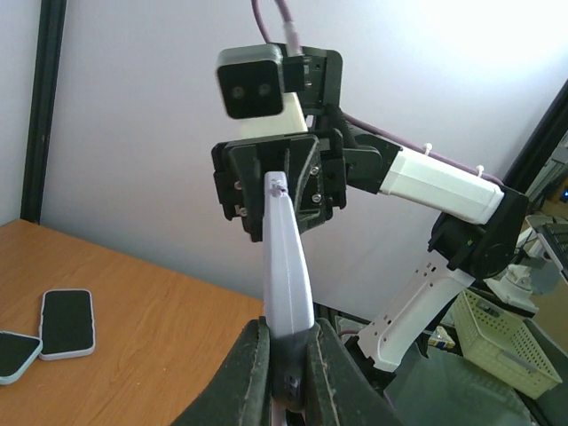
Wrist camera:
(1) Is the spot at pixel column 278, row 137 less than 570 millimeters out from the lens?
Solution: yes
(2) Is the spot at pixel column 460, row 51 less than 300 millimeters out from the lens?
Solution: no
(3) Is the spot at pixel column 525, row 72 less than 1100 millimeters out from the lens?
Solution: yes
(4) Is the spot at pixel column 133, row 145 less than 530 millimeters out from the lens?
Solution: no
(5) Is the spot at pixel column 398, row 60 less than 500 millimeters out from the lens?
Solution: no
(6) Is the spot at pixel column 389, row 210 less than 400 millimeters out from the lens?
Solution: no
